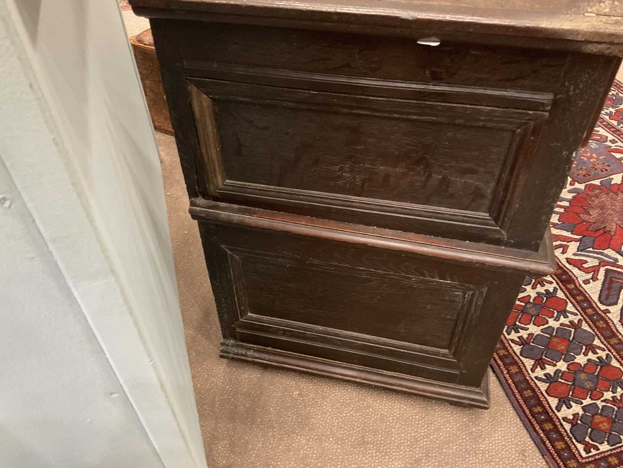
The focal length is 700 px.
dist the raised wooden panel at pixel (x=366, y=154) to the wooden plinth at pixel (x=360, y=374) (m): 0.475
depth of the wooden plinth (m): 1.281
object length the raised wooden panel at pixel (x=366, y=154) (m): 0.452
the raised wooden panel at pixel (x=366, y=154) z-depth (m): 0.981
